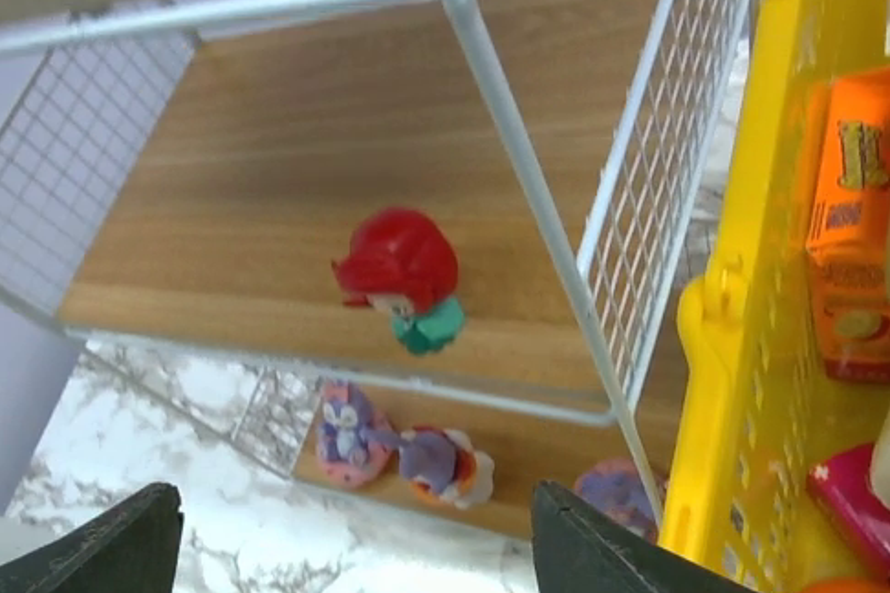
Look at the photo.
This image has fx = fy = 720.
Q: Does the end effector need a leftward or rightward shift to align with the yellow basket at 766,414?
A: Right
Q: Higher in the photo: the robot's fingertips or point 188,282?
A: Point 188,282
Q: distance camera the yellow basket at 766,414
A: 27.2 cm
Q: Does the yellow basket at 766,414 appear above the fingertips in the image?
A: Yes
